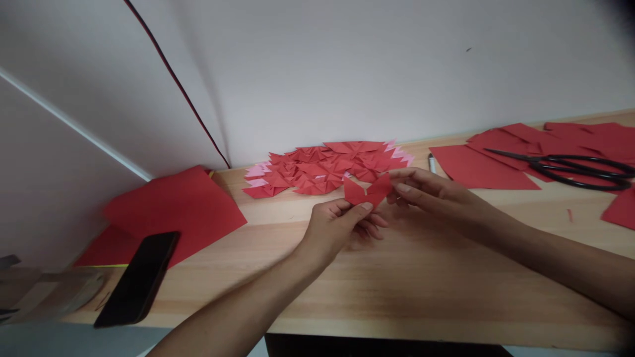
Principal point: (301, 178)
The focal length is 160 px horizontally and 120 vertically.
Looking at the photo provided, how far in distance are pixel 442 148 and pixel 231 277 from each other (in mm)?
513

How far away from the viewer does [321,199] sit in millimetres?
313

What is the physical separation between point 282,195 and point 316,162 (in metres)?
0.121

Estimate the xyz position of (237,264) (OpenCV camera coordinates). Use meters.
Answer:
(-0.106, 0.188, 0.259)

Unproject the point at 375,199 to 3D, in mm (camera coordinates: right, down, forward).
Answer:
(101, 38, 216)

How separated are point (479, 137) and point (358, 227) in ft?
1.261

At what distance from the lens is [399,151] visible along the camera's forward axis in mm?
349

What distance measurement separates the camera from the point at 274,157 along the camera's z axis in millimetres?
397

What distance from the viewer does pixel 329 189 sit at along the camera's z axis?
31.5 cm

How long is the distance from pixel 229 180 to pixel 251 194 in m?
0.114

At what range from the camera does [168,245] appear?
304 millimetres

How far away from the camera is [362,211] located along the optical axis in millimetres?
201

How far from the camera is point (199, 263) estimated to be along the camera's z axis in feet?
0.901

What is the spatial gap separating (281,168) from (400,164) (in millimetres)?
253

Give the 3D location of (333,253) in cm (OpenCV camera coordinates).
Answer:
(3.6, 11.2, 17.7)

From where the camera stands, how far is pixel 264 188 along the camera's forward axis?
13.91 inches

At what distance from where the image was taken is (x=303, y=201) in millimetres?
318

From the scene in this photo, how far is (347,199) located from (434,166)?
0.226 m
